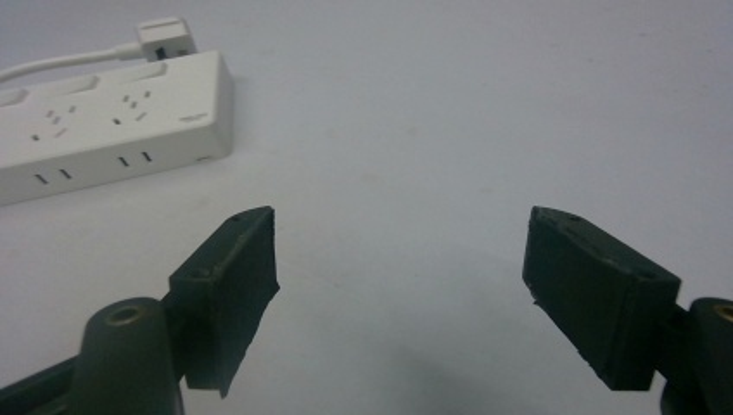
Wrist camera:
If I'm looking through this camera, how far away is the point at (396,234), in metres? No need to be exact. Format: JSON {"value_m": 0.17}
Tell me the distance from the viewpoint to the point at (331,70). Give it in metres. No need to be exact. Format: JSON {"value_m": 0.27}
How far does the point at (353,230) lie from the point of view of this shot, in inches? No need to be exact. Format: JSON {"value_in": 7}
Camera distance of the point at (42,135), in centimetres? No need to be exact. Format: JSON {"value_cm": 21}
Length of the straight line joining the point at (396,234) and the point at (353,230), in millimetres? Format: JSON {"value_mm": 20}
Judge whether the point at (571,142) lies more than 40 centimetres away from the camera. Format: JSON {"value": false}
